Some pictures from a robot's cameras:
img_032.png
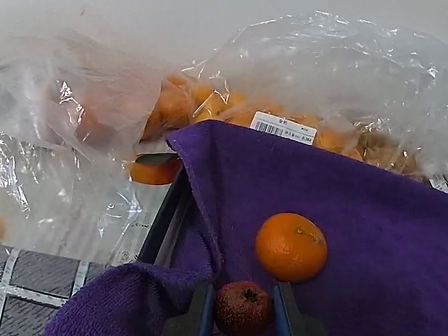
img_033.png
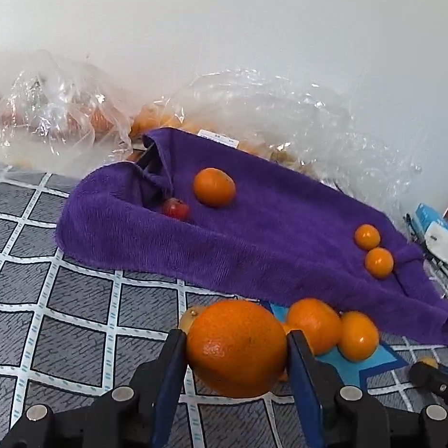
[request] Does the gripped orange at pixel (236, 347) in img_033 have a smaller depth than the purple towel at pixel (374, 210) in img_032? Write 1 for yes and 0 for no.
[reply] 1
